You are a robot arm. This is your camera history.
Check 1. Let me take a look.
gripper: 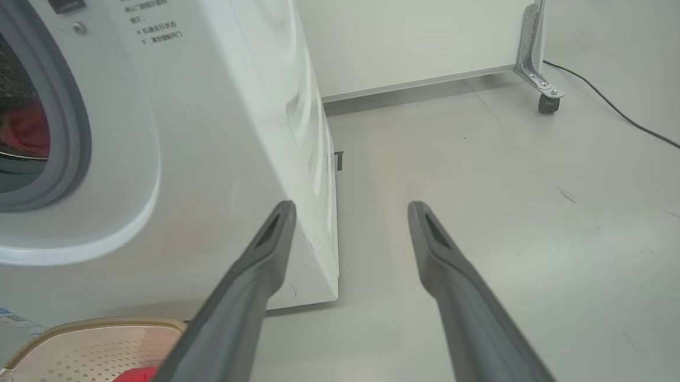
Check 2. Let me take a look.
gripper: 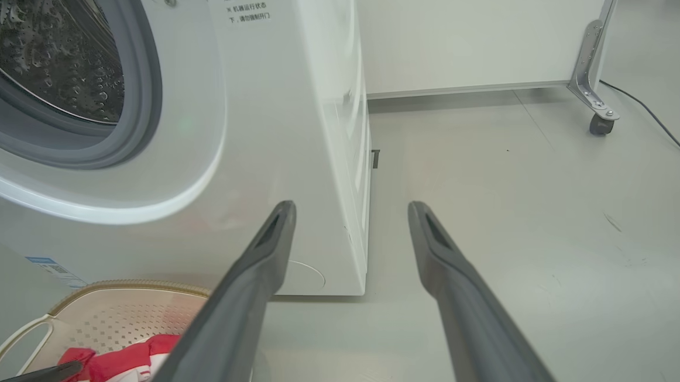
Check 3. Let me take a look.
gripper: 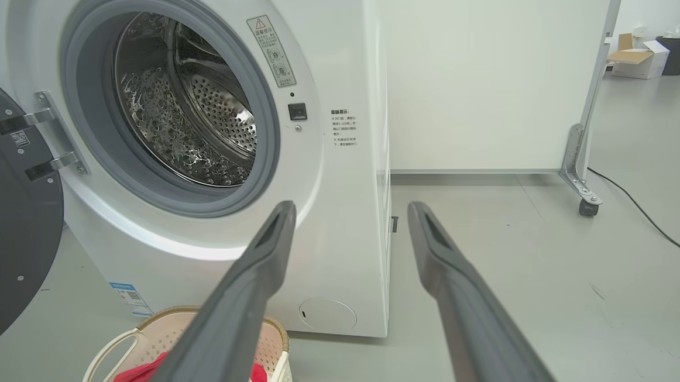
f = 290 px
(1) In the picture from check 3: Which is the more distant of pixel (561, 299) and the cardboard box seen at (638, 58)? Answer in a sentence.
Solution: The cardboard box seen at (638, 58) is further.
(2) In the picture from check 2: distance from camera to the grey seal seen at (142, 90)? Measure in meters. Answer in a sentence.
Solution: Its depth is about 0.251 meters.
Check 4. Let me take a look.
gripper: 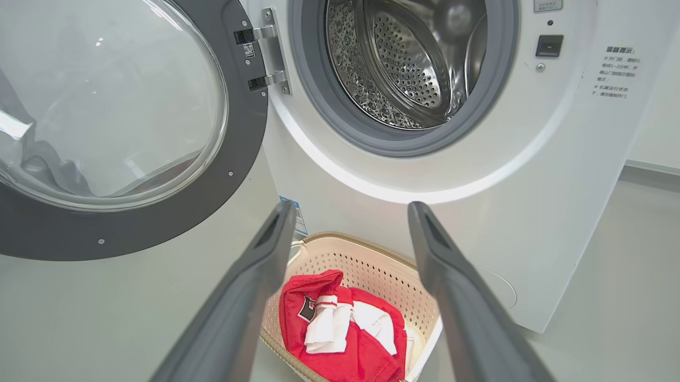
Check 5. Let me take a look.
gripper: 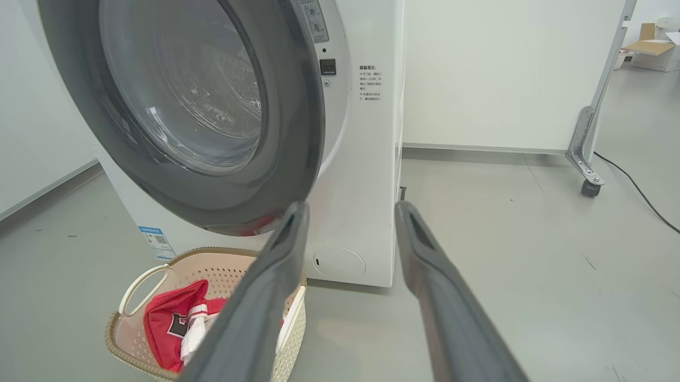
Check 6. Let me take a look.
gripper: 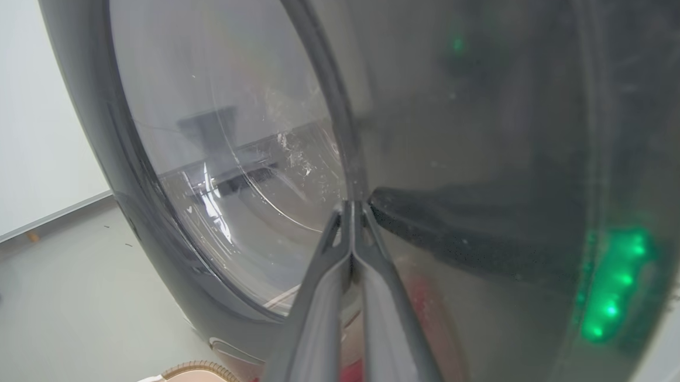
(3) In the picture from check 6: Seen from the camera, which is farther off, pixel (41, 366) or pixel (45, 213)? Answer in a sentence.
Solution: It's pixel (45, 213).
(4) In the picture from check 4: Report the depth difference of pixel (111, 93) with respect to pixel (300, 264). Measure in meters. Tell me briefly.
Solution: About -0.219 meters.
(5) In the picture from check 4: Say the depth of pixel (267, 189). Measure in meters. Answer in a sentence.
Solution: I'd say 0.995 meters.
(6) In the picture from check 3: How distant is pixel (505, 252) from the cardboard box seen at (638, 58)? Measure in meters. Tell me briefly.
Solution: Just about 2.617 meters.
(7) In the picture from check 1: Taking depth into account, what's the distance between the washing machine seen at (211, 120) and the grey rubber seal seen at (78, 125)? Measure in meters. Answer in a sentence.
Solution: My estimate is 0.124 meters.
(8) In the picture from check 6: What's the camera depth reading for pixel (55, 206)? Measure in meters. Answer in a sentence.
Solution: It's roughly 0.796 meters from the lens.
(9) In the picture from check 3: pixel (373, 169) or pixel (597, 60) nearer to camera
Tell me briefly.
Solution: Pixel (373, 169).
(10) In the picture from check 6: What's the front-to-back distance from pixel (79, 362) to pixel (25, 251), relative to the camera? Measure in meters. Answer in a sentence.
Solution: Pixel (25, 251) sits 0.272 meters further back.
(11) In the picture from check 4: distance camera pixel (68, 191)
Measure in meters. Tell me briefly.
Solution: About 0.339 meters from the camera.
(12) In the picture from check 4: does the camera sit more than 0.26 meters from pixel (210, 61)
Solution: yes
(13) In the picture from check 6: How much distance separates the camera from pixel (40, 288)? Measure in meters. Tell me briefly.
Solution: About 0.700 meters.
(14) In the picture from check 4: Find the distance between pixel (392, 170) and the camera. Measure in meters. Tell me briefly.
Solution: Looks like 0.485 meters.
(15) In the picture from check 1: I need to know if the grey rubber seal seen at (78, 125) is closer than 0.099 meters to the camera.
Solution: no
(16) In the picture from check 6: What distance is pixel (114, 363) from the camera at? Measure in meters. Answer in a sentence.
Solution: It's 0.543 meters away.
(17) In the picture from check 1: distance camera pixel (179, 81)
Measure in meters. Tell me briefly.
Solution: Roughly 0.201 meters.
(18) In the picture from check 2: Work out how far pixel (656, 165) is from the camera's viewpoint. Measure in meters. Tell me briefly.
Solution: 0.605 meters.
